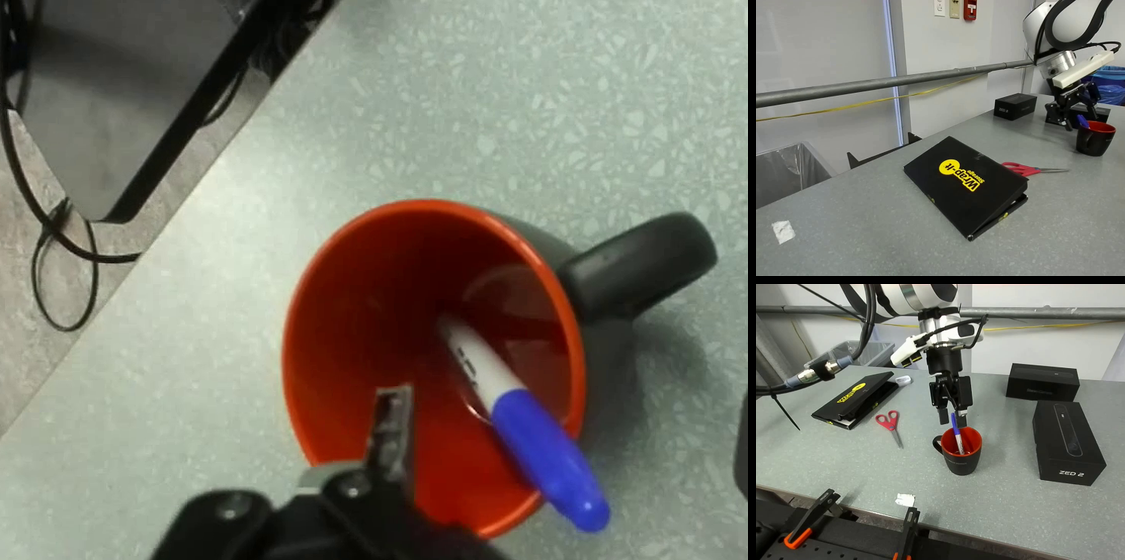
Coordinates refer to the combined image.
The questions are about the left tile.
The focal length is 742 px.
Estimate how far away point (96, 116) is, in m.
0.354
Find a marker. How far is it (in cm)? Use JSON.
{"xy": [521, 428], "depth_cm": 16.4}
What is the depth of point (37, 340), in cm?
160.8
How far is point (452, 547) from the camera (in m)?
0.097
